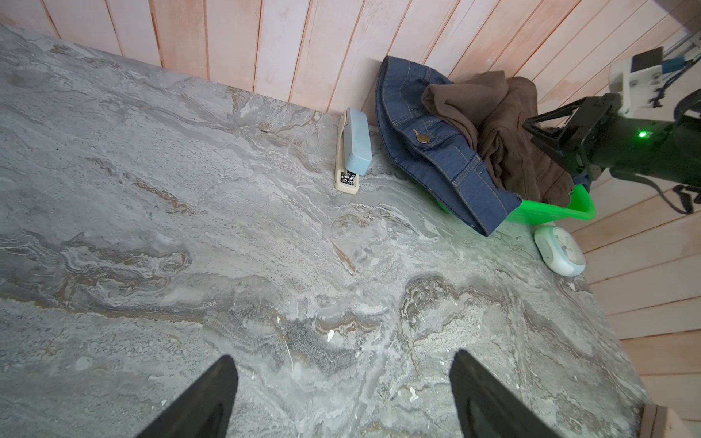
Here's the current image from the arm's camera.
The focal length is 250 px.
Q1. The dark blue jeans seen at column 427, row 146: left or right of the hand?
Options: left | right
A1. right

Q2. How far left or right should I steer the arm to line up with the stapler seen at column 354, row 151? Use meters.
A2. right by 0.020 m

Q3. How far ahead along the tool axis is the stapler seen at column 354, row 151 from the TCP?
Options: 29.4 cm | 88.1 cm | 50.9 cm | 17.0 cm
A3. 29.4 cm

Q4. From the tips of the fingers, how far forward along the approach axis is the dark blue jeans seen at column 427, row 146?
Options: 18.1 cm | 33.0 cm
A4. 33.0 cm

